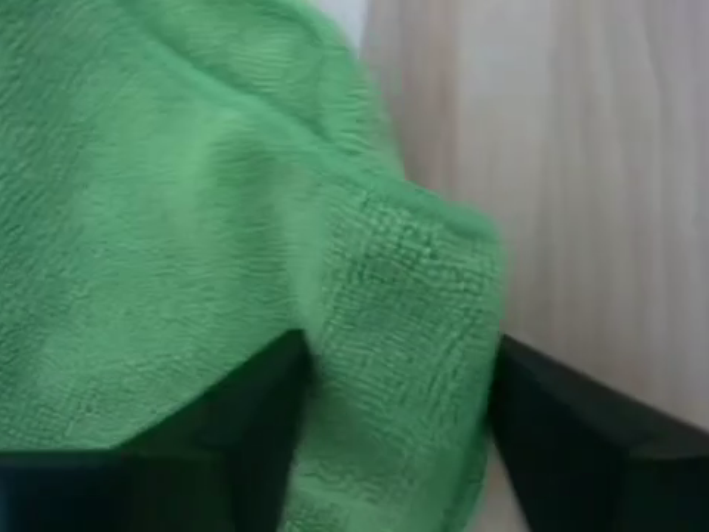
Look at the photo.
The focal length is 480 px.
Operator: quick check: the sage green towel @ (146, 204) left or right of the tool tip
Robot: left
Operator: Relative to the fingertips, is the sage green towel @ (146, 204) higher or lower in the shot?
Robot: higher
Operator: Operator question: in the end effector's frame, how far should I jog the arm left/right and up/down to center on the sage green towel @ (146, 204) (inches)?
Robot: left by 2.2 in; up by 1.3 in
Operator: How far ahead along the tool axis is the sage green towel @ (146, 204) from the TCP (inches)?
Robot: approximately 0.4 in
